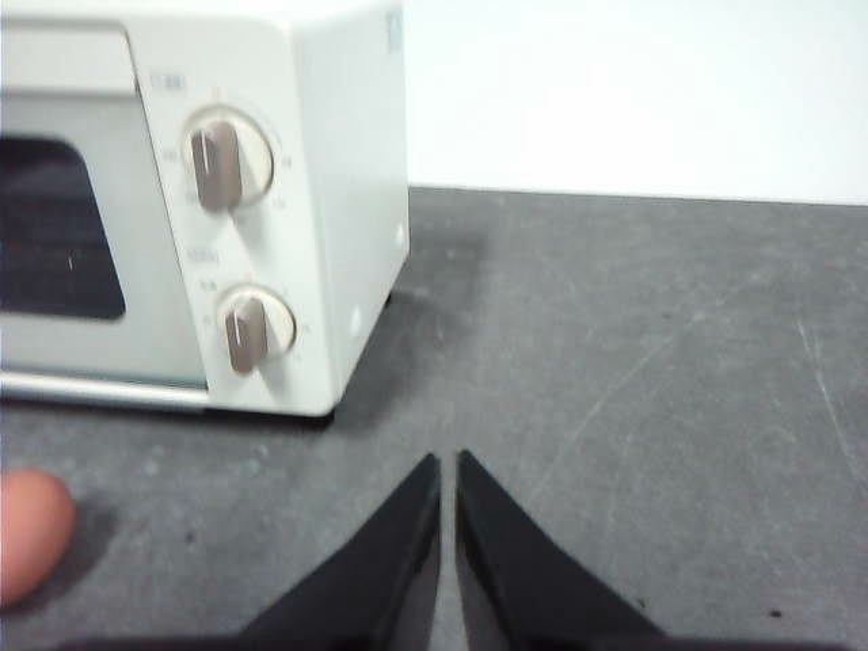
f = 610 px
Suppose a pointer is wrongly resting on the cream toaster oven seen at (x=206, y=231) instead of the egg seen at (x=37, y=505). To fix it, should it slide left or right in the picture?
left
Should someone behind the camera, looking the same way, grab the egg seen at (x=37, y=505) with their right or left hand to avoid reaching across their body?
left
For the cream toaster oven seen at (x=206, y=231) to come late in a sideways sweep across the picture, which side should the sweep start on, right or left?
right
